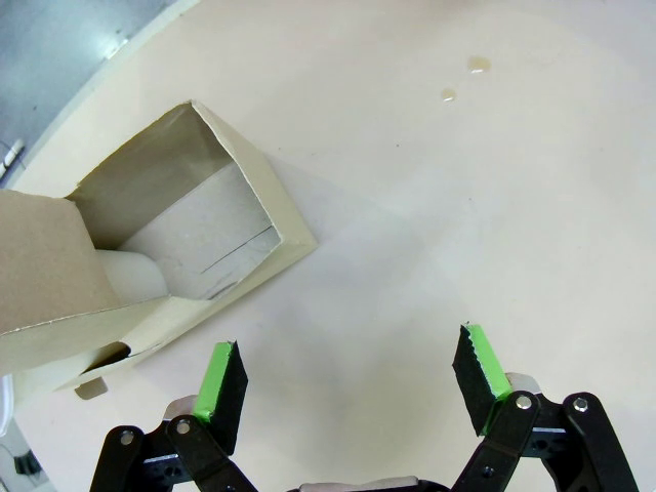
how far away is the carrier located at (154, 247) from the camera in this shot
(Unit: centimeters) 26.0 centimeters.
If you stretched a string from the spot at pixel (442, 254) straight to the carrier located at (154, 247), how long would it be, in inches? 8.1 inches.
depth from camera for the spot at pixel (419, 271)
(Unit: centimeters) 23.1 centimeters.
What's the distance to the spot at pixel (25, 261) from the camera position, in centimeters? 10.9 centimeters.
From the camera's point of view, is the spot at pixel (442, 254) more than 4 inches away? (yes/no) Yes.
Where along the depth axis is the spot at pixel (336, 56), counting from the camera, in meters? 0.247 meters.
